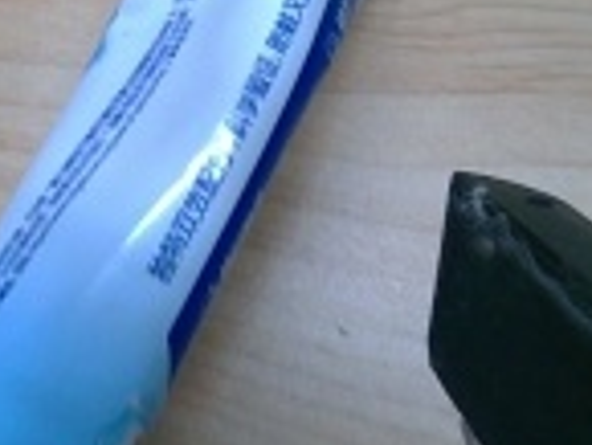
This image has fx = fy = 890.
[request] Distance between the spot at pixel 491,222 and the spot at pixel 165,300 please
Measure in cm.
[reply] 4.7 cm
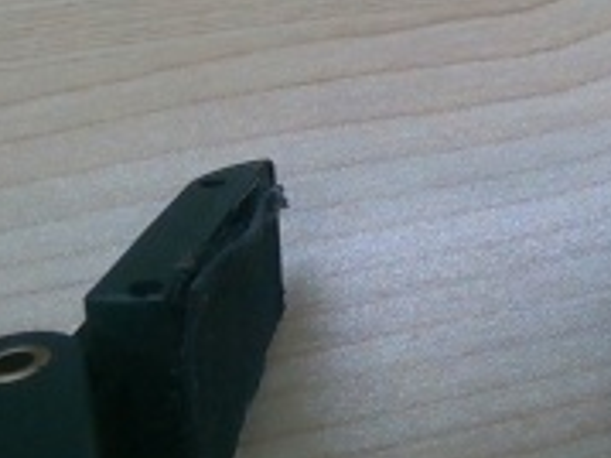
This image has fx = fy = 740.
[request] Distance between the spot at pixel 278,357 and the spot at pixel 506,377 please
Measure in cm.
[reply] 3.4 cm
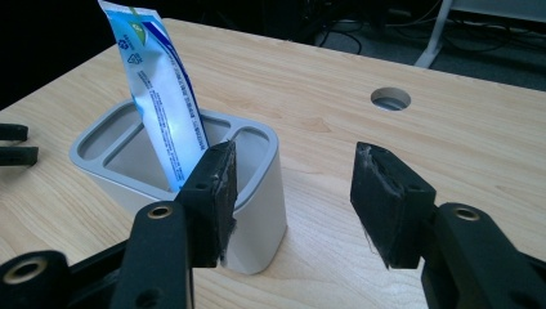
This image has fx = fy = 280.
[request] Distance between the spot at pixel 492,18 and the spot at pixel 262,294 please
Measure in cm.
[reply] 199.8 cm
